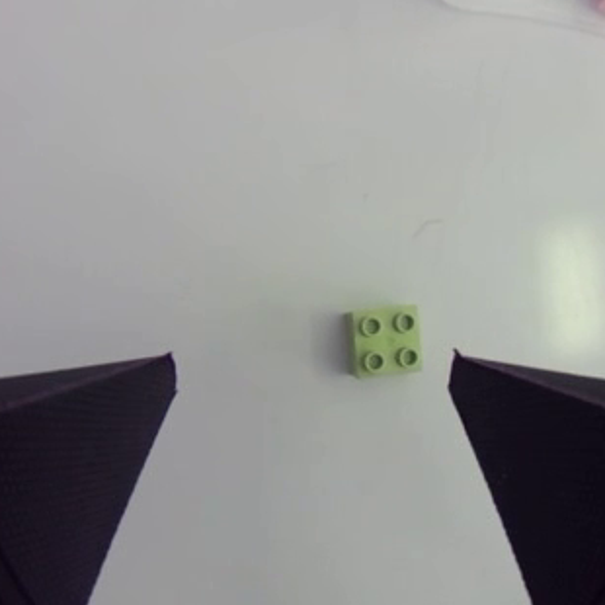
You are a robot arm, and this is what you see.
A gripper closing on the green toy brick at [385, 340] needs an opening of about 0.031 m.
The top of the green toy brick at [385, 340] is 0.023 m above the tabletop.
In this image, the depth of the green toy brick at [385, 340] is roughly 0.197 m.
